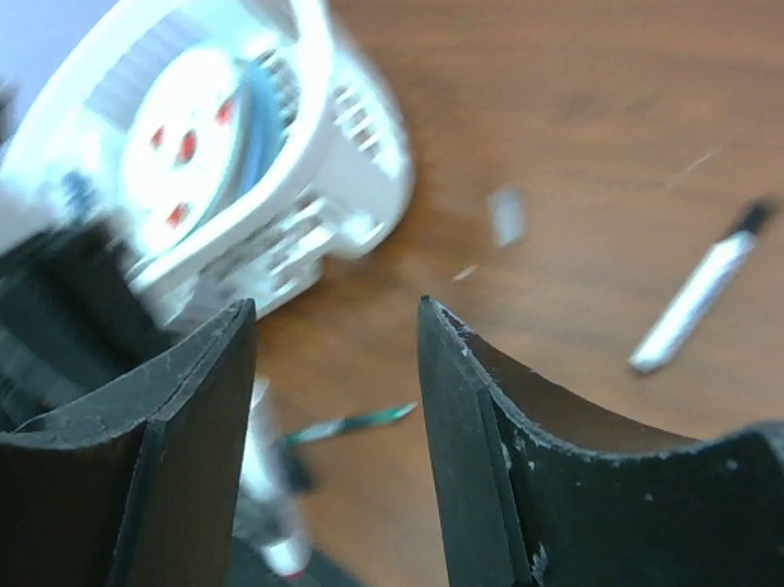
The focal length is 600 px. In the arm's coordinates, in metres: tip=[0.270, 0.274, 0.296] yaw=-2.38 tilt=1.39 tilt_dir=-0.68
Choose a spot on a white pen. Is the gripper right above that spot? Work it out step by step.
White pen: at (725, 257)
Going straight down, the gripper lands at: (605, 443)
Gap right in the picture ≈ 0.088 m
Gap up in the picture ≈ 0.095 m
Picture right, in the arm's axes = (cos(yaw), sin(yaw)) = (cos(-2.38), sin(-2.38)) = (-0.724, -0.690)
Picture up, in the arm's axes = (-sin(yaw), cos(yaw)) = (0.690, -0.724)
Move = gap right * picture right + gap up * picture up = 0.088 * (-0.724, -0.690) + 0.095 * (0.690, -0.724) = (0.002, -0.129) m
Target = tip + move = (0.270, 0.274) + (0.002, -0.129) = (0.272, 0.145) m
Distance to move = sqrt(0.002^2 + (-0.129)^2) = 0.129 m
Lined up (within 0.02 m)? 0.129 >= 0.02, so no
